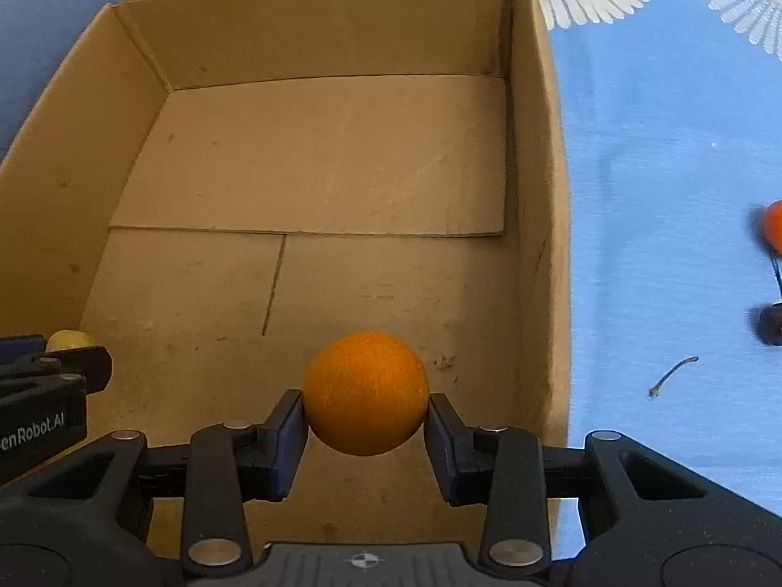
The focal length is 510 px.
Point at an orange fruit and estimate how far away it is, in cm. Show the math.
Position in the image: (365, 388)
Edge pixels: (303, 393), (428, 393)
Size in the image = 428 - 303 = 125 px
Physical size ≈ 3.3 cm
Distance from the camera = focal length × physical size / size in the image = 510 × 3.3 / 125 = 13.5 cm
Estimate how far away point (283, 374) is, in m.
0.263
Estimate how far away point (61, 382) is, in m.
0.122
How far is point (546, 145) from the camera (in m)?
0.181
